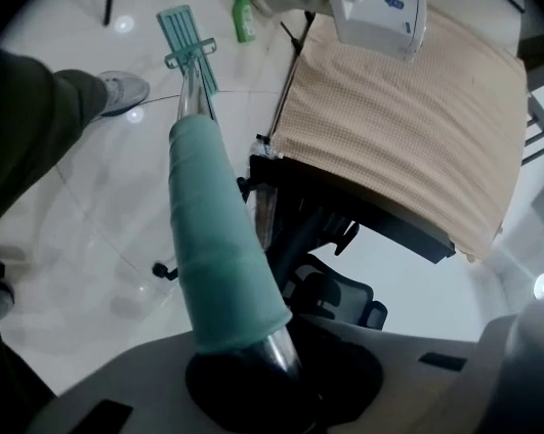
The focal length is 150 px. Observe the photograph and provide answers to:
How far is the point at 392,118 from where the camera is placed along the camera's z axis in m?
0.643

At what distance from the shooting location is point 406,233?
0.650 m

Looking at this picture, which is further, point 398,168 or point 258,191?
point 258,191

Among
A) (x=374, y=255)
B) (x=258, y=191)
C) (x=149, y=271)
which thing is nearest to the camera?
(x=149, y=271)

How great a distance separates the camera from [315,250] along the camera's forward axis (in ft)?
6.697

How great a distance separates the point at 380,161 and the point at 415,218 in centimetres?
37.9

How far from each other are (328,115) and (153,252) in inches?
44.55

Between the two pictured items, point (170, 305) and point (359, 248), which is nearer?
point (170, 305)

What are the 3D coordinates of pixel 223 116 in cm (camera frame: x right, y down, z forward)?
(-21.5, -45.0, 62.4)

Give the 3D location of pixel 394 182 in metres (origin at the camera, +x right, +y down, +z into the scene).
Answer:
(0.694, -0.214, 0.732)

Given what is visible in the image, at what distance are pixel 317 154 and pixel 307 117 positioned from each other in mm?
235

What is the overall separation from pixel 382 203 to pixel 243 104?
2.841ft

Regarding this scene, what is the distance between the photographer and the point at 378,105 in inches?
25.83

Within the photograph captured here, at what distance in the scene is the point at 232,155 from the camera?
78.3 cm

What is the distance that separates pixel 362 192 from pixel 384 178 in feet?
0.598

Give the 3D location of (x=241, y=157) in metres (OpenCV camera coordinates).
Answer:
(-0.173, -0.338, 0.849)

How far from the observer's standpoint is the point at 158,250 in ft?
1.931

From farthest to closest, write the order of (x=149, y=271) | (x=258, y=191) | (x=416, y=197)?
(x=258, y=191) → (x=416, y=197) → (x=149, y=271)

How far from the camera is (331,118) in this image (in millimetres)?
792

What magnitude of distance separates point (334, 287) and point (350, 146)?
2.721 feet

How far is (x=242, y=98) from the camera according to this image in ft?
2.151

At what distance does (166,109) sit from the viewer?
0.415 meters

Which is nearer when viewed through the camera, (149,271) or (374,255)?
(149,271)
